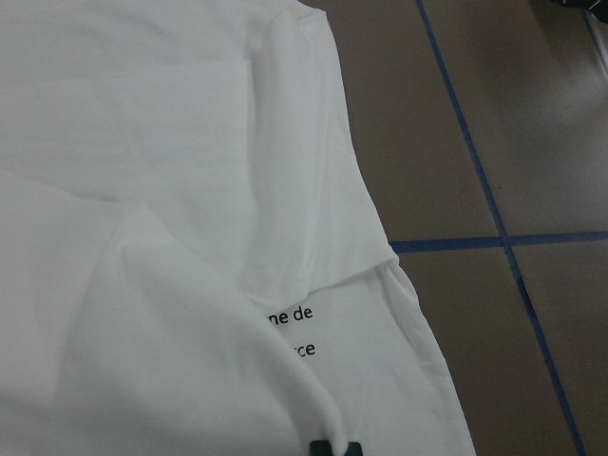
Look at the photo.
1. Give me the direct distance from pixel <487, 144> to pixel <90, 229>. Give it in centimeters.
39.2 cm
2. Give the depth of pixel <3, 257> relative to the camera. Give it in centimeters.
22.1 cm
3. i need the depth for pixel <487, 144>
Give it in centimeters.
46.5 cm
4. Guess how far pixel <211, 47> is from the lens. Give it in centimeters.
34.4 cm
5. Which is farther out, pixel <142, 323> or pixel <411, 115>?
Pixel <411, 115>
6. Could you work out the distance between pixel <211, 47> and pixel <411, 115>? Give it in centimeters.
19.6 cm
